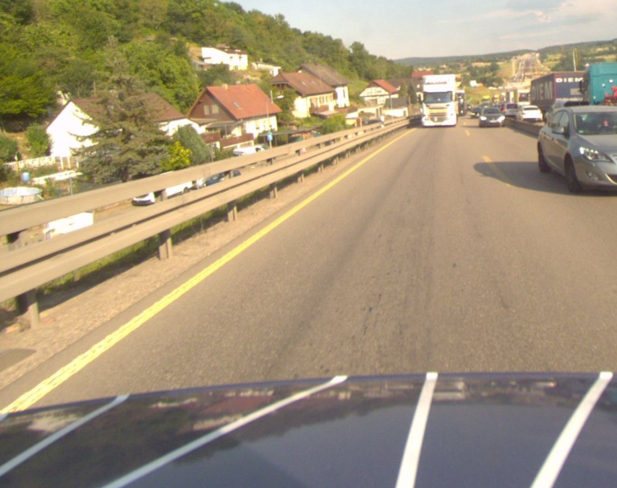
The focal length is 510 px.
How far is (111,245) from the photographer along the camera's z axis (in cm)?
524

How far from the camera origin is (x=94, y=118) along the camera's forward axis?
45606 mm

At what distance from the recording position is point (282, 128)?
250ft

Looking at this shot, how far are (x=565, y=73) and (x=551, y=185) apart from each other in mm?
32356

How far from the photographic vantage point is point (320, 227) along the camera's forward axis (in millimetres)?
7913

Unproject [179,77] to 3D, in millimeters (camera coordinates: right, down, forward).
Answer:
(-16948, -22683, 73596)

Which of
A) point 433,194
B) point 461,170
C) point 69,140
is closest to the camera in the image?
point 433,194

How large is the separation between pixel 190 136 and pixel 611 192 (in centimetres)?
4602

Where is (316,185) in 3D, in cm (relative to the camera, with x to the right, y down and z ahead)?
(29, -134, 1247)

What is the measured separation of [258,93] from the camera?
76887 millimetres

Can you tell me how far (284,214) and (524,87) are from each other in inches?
2607

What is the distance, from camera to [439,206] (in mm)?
8452

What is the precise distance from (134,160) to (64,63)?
117 ft

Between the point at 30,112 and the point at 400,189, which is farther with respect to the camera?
the point at 30,112

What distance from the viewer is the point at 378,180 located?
12.2 meters

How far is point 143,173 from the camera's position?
51.2 m

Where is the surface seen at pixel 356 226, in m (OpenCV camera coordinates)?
(0.76, -0.24, 7.78)

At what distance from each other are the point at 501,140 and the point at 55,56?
66872 millimetres

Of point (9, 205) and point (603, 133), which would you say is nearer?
point (603, 133)

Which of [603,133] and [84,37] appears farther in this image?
[84,37]

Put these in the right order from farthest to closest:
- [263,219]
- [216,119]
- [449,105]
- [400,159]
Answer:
[216,119] > [449,105] > [400,159] > [263,219]

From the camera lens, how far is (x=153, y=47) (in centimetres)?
6983

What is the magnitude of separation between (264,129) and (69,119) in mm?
24801
